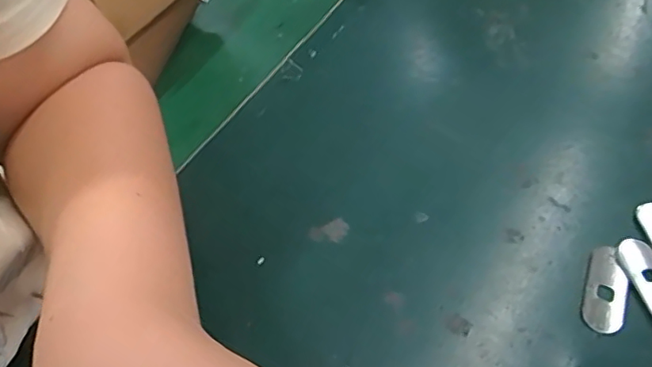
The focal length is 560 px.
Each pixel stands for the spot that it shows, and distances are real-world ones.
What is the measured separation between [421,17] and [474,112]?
113mm

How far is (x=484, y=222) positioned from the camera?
0.309m

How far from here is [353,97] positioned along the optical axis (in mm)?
386

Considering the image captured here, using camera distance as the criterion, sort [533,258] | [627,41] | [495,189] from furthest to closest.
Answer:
[627,41], [495,189], [533,258]

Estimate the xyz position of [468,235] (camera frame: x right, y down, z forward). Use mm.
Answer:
(77, 28, 304)

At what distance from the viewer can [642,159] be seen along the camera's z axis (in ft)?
1.095

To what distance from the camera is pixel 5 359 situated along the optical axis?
0.795ft

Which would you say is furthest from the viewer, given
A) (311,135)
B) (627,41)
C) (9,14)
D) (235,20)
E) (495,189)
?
(235,20)

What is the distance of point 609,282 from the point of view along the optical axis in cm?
28.2

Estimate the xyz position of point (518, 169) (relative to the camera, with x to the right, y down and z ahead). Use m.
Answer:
(0.114, -0.008, 0.333)

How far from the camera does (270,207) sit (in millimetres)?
315

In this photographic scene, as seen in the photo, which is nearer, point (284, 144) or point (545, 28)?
point (284, 144)

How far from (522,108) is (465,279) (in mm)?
136

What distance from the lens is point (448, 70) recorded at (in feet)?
1.291

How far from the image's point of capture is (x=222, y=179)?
0.327 meters

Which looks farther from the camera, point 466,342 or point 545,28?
point 545,28

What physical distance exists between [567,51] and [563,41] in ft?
0.034

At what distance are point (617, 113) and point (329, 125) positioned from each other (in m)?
0.182

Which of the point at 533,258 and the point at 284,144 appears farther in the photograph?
the point at 284,144

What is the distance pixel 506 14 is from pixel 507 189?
0.168 m

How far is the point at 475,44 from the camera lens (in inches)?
16.12

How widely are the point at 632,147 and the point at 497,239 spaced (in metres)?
0.112

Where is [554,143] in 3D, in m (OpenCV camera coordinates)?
(0.138, -0.024, 0.341)
